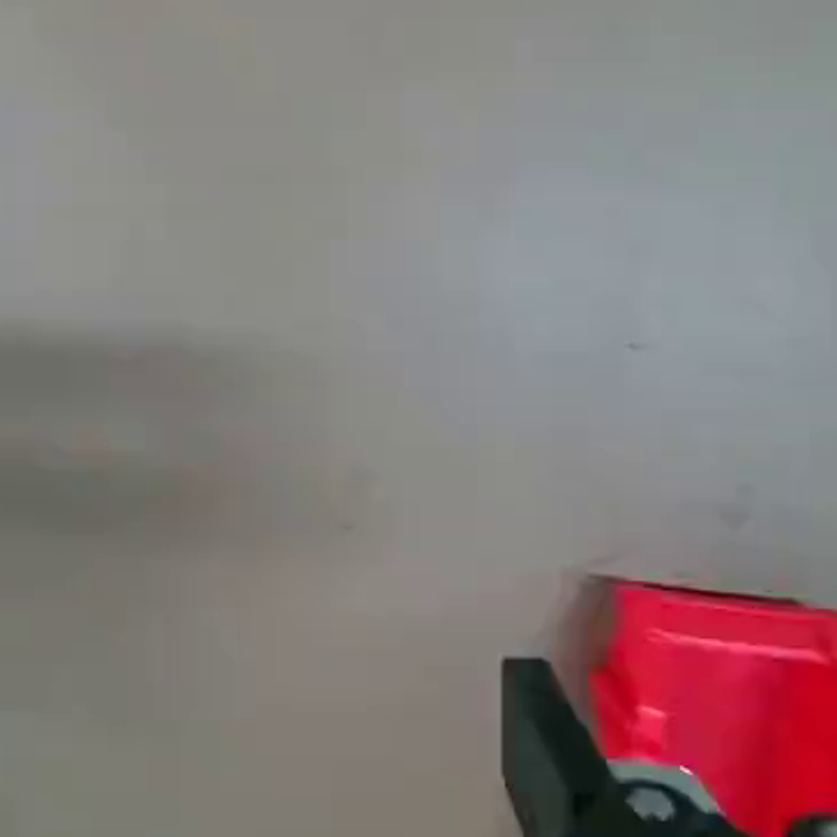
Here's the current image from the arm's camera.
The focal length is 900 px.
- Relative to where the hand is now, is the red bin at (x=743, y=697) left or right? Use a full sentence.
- For alignment with the red bin at (x=743, y=697), the direction of travel is right.
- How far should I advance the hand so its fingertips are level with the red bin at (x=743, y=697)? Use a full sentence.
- Depth-wise, along the approach, the red bin at (x=743, y=697) lies in front of the fingers by 277 mm.
